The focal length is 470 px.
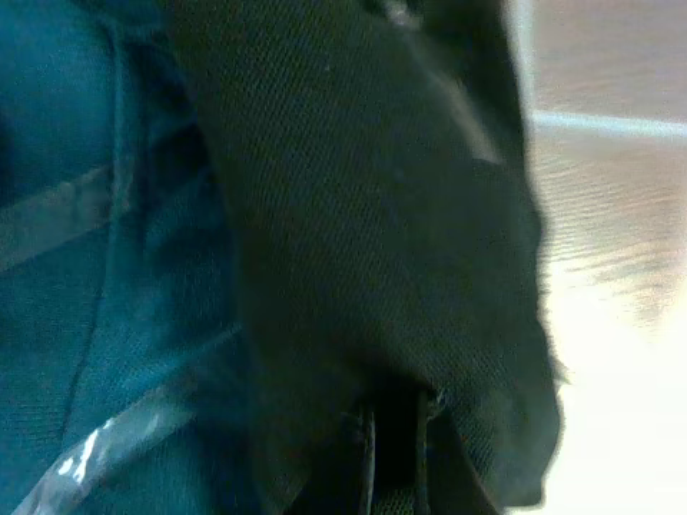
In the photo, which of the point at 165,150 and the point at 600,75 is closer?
the point at 165,150

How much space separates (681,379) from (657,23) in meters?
0.19

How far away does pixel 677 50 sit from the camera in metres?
0.20

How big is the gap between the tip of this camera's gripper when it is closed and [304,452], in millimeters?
26

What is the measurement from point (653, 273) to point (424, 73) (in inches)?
6.69

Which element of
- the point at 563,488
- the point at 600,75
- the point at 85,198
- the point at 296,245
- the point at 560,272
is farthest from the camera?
the point at 563,488

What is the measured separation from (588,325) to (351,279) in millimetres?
172

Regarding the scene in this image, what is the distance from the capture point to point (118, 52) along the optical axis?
141 mm

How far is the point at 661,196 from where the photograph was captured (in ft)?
0.70

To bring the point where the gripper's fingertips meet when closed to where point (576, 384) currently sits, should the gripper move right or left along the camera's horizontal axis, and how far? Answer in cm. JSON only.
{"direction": "right", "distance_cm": 11.6}

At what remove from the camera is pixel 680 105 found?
20.2 cm

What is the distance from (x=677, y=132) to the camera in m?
0.20

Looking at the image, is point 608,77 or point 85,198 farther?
point 608,77

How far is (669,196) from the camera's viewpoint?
0.702 feet

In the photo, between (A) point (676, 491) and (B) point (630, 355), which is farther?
(A) point (676, 491)

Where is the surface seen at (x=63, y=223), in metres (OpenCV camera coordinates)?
(-0.082, -0.010, 0.142)

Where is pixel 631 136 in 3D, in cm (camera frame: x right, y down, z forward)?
(13.2, -5.6, 20.3)

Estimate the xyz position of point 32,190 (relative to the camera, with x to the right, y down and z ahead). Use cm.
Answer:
(-9.0, -1.9, 14.1)

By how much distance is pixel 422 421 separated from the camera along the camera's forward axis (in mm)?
80

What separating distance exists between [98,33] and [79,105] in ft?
0.07

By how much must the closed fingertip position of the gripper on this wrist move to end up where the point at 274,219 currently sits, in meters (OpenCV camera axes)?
(-0.023, -0.043, 0.016)

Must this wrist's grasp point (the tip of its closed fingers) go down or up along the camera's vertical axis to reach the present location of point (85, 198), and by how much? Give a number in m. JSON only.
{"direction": "up", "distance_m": 0.052}

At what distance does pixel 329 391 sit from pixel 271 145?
0.196 ft

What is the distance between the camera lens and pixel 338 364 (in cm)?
11.0

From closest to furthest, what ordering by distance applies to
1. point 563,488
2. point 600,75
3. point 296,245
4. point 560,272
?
1. point 296,245
2. point 600,75
3. point 560,272
4. point 563,488

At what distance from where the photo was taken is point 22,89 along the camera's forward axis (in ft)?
0.45

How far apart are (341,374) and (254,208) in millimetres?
44
